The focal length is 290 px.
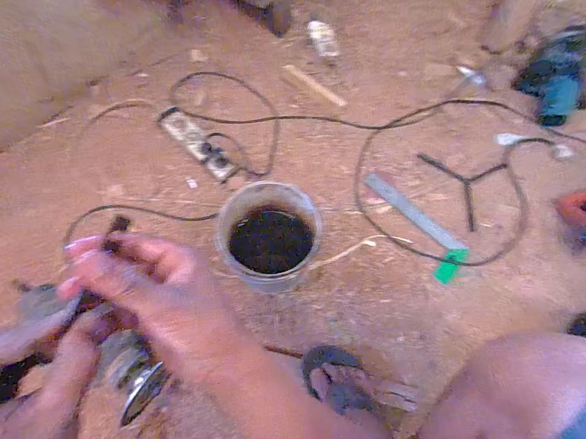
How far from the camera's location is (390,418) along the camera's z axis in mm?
533

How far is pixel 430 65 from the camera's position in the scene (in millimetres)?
970

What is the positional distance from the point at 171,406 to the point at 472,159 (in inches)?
37.81

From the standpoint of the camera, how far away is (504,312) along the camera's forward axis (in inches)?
26.28

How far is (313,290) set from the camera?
0.656m

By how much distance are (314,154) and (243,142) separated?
19.7 cm

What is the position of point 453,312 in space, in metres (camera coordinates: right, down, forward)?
(0.364, 0.211, 0.666)

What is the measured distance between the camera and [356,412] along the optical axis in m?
0.515

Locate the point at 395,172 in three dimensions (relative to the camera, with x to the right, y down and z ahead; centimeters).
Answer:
(27.7, -12.7, 80.0)

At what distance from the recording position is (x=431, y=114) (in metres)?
0.896

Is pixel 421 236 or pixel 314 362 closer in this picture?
pixel 314 362

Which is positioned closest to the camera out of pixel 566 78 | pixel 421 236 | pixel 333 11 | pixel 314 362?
pixel 314 362

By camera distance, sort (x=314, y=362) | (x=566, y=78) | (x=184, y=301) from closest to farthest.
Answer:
(x=184, y=301)
(x=314, y=362)
(x=566, y=78)

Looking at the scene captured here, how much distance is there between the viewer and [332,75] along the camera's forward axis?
943 millimetres

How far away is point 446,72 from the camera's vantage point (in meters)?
0.942

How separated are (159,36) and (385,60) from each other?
72.6 centimetres

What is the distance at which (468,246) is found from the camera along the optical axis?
727 millimetres

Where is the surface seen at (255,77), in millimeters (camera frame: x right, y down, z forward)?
(-121, -454, 943)

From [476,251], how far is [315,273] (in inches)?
15.86

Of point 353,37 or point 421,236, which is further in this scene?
point 353,37

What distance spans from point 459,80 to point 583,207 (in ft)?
1.612

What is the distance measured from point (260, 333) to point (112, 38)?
938 millimetres
